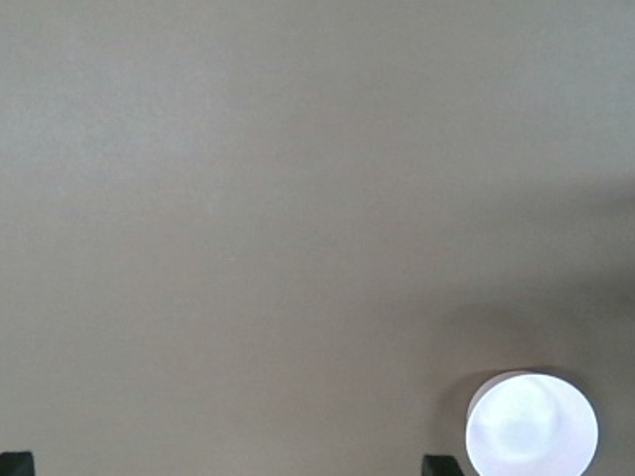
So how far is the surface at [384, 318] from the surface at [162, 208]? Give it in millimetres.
Roughly 236 millimetres.
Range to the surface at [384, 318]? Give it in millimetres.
Roughly 632 millimetres.
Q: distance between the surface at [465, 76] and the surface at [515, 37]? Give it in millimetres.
Roughly 55 millimetres.
